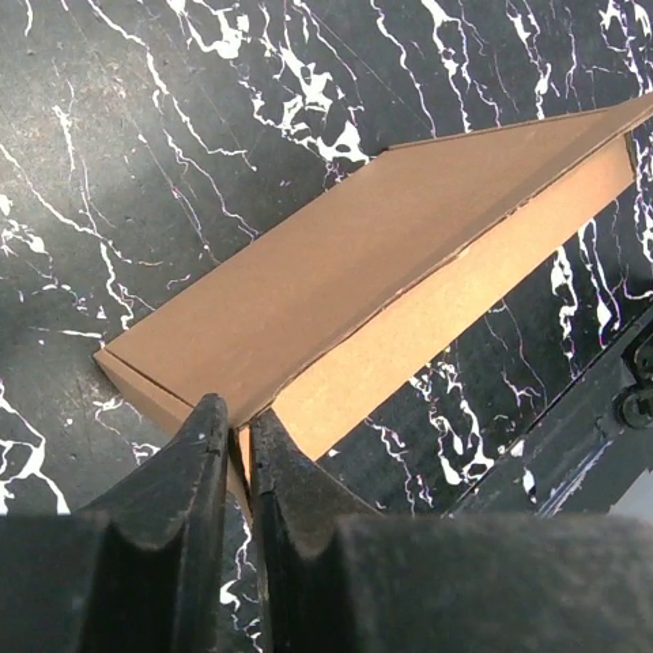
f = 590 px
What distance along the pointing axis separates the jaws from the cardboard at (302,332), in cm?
3.5 centimeters.

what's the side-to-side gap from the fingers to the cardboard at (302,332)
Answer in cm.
2.0 centimeters right.

